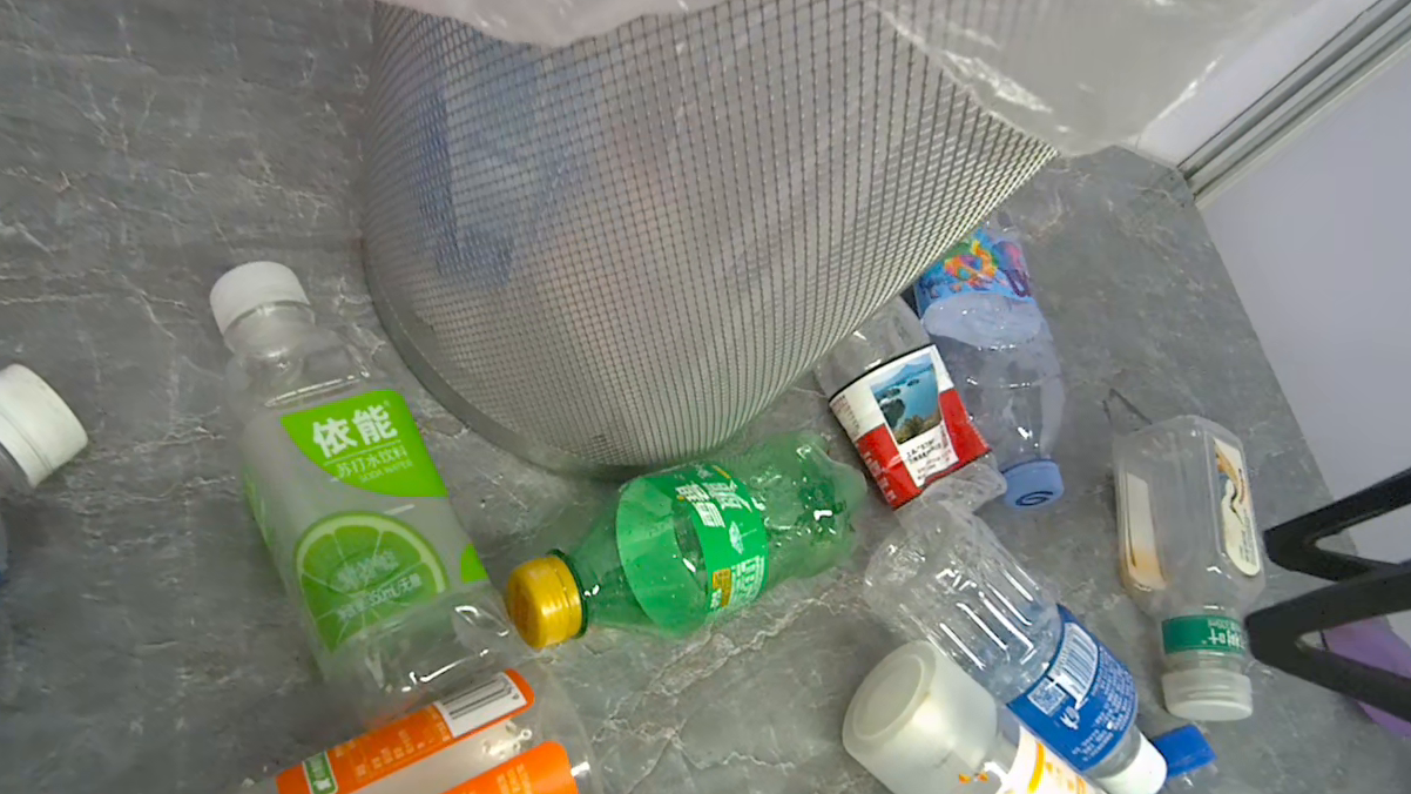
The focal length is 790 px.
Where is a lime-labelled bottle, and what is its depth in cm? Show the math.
Location: (366, 538)
Edge pixels: (248, 265), (433, 689)
Apparent span = √((433 − 248)² + (689 − 265)²) = 463 px
Real span ≈ 16.0 cm
Distance = focal length × real span ÷ apparent span = 790 × 16.0 ÷ 463 = 27.3 cm
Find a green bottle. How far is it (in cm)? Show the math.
Location: (742, 523)
Edge pixels: (652, 473), (718, 615)
Apparent span = √((718 − 652)² + (615 − 473)²) = 157 px
Real span ≈ 5.7 cm
Distance = focal length × real span ÷ apparent span = 790 × 5.7 ÷ 157 = 28.7 cm
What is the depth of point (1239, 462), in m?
0.48
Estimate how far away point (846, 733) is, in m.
0.35
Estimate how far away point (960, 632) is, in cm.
35.5
